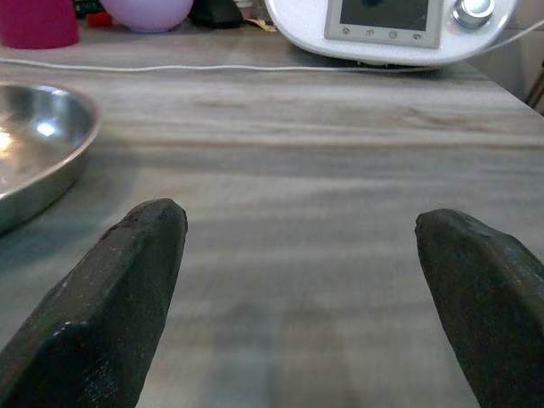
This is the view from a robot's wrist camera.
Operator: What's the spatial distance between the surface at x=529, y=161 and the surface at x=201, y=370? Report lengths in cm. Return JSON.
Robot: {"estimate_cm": 24.8}
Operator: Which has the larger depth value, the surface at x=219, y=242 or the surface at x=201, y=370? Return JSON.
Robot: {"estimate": "surface at x=219, y=242"}
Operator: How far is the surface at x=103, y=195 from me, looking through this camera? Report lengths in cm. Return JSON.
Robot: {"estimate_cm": 19.1}
